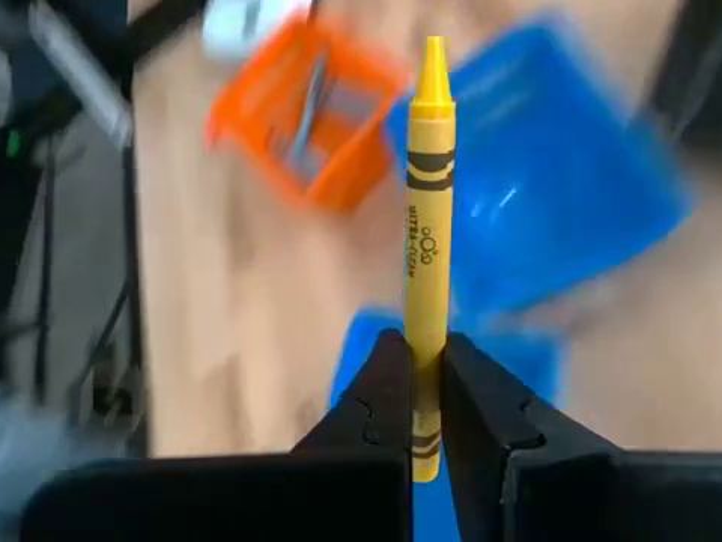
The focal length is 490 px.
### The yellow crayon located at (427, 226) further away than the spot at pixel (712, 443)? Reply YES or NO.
NO

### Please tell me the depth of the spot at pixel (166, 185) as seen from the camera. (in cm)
Maybe 50.2 cm.

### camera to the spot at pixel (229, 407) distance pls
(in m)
Approximately 0.370 m.

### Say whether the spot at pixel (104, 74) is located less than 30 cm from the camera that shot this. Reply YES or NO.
NO

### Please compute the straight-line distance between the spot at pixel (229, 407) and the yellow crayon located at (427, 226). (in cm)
Straight line: 32.5 cm.

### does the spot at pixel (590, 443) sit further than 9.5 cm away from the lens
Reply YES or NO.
NO

